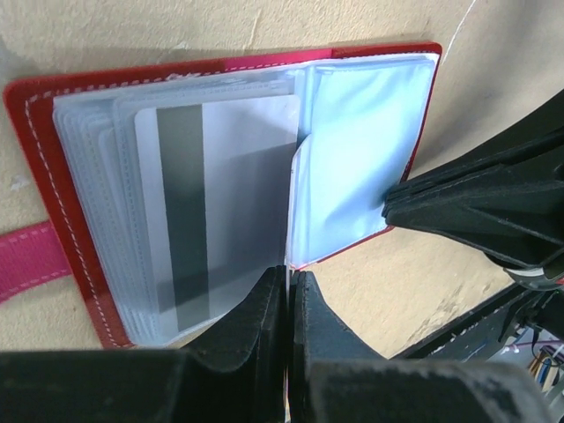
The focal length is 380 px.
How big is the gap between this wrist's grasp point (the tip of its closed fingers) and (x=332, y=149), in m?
0.06

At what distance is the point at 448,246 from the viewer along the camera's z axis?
0.28 metres

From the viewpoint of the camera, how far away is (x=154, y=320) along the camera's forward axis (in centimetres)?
14.8

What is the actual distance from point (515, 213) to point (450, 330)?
0.27 m

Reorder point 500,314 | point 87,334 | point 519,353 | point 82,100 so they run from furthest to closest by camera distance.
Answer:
point 519,353 > point 500,314 > point 87,334 > point 82,100

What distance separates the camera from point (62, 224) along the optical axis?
0.12 meters

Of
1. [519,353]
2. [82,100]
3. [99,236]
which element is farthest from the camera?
[519,353]

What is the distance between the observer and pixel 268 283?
0.12 meters

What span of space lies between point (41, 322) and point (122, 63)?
92 mm

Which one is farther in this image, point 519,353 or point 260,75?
point 519,353

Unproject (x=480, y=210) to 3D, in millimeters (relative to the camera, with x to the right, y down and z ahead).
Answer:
(92, -1, 169)

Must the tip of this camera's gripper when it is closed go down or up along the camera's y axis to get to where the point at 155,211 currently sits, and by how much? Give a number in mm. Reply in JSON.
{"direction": "up", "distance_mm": 25}

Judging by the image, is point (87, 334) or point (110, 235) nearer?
point (110, 235)

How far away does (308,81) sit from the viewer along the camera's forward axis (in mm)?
139

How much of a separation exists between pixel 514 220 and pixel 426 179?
1.72 inches

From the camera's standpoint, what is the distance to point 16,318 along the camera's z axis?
0.425 ft

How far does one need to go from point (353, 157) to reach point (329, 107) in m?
0.03

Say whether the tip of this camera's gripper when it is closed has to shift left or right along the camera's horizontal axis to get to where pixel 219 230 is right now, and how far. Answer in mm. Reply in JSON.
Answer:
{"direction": "left", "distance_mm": 27}

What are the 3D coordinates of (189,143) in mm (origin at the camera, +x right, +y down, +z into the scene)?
(-28, -21, 118)

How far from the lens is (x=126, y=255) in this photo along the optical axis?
0.13m

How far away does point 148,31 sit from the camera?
0.353 ft

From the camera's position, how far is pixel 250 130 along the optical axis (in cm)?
12.9

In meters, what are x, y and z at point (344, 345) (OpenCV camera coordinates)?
(0.013, 0.027, 0.075)

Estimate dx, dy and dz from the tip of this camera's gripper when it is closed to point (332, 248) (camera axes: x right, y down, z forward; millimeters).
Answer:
(23, -7, 47)

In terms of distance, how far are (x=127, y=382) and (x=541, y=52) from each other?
0.913 feet

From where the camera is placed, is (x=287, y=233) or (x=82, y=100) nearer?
(x=82, y=100)

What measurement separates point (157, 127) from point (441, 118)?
15.2cm
